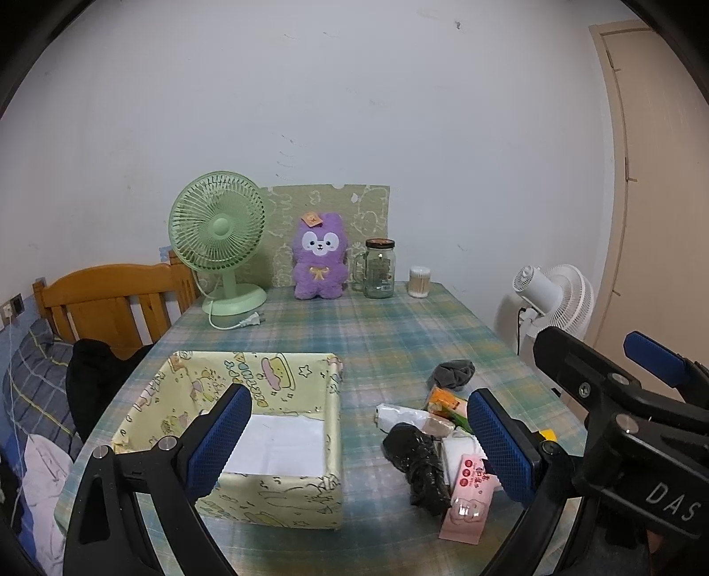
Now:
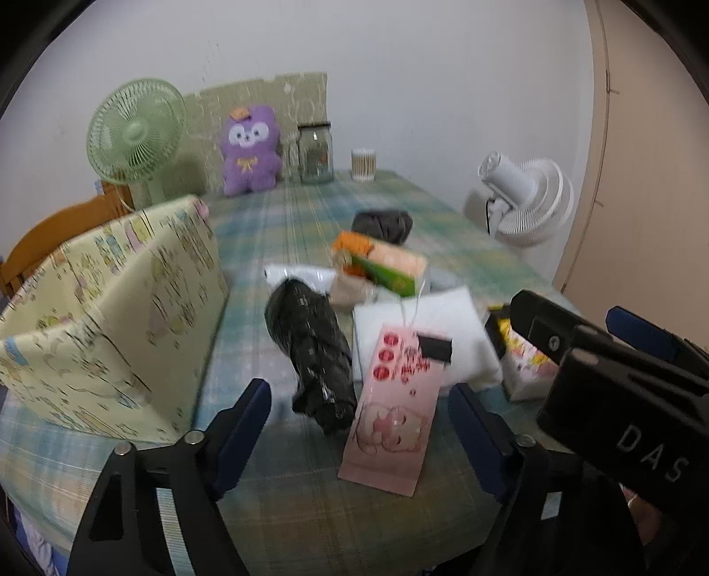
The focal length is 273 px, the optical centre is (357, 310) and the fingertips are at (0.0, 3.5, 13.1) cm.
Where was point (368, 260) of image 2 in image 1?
[454, 411]
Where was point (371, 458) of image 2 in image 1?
[457, 526]
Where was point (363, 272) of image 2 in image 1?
[447, 416]
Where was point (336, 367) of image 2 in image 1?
[442, 481]
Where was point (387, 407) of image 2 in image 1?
[467, 500]
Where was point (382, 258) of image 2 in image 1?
[463, 410]
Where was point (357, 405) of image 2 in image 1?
[451, 499]
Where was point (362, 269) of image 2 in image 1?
[447, 414]
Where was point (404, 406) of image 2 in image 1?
[475, 499]
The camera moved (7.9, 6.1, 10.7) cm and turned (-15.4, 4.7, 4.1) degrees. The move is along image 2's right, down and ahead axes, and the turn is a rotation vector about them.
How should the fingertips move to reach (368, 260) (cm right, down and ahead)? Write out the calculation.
Match in image 1: (454, 411)
Lens distortion: too large to triangulate
Estimated depth ≈ 18.5 cm
Right of the camera = (x − centre x) × depth ÷ focal length = (368 − 357) × 18.5 ÷ 273 = 0.7 cm
Down from the camera = (y − centre y) × depth ÷ focal length = (260 − 310) × 18.5 ÷ 273 = -3.4 cm
Offset = (right, down, depth) − fingertips = (0.7, -3.4, 18.5) − (0.0, 3.5, 13.1) = (0.7, -6.9, 5.4) cm
Between the fingers? no
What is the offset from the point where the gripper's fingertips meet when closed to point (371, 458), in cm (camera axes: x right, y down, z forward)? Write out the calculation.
Match in image 1: (457, 526)
Lens distortion: too large to triangulate
Estimated depth ≈ 12.1 cm
Right of the camera ≈ 0.7 cm
Down from the camera ≈ 7.4 cm
Offset = (right, down, depth) − fingertips = (0.7, 7.4, 12.1) − (0.0, 3.5, 13.1) = (0.7, 3.9, -1.0) cm
Between the fingers? no
